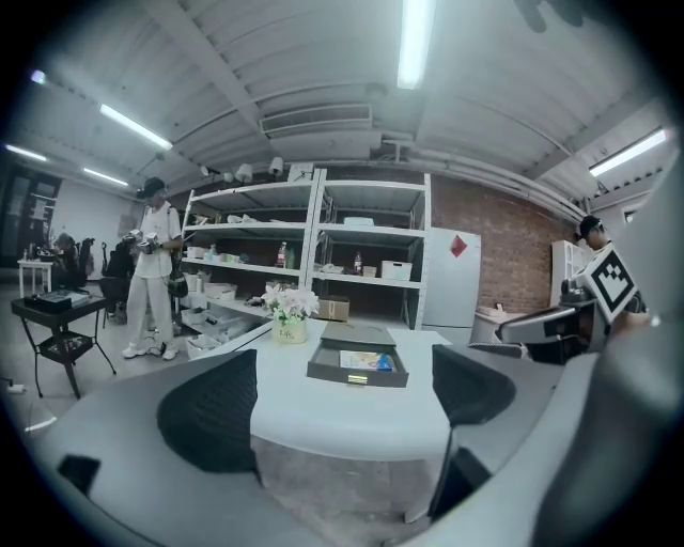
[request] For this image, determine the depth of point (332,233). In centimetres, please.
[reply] Point (332,233) appears at a camera distance of 151.1 cm.
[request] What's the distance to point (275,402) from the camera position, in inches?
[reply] Point (275,402) has a depth from the camera of 9.3 in.
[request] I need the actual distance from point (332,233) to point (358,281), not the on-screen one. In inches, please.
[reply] Measured point to point, point (332,233) and point (358,281) are 21.5 in apart.
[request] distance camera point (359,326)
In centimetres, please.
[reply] The distance between the lens and point (359,326) is 62.3 cm.
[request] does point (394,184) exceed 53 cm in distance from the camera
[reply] Yes.
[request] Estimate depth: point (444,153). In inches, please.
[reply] The distance between the lens and point (444,153) is 54.8 in.
